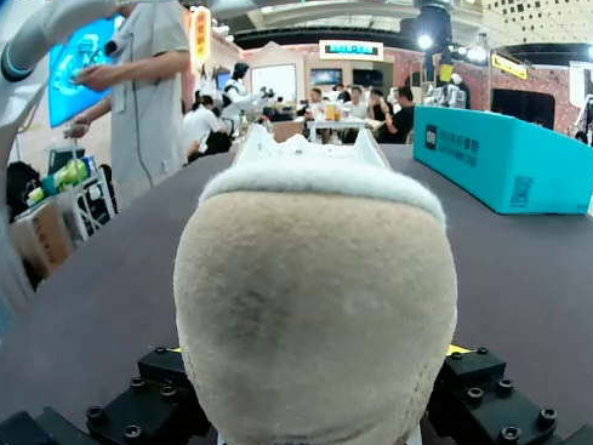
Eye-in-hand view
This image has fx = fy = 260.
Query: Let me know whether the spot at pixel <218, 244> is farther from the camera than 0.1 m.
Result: No.
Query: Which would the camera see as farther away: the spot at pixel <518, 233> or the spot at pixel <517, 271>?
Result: The spot at pixel <518, 233>.
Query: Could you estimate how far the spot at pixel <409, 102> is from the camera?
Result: 2.464 m.
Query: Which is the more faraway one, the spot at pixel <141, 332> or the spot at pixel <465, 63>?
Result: The spot at pixel <465, 63>.
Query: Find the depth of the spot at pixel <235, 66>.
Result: 2.673 m.
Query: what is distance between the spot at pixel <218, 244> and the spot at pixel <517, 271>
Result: 0.256 m.
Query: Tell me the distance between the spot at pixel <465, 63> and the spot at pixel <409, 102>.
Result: 3.622 m.
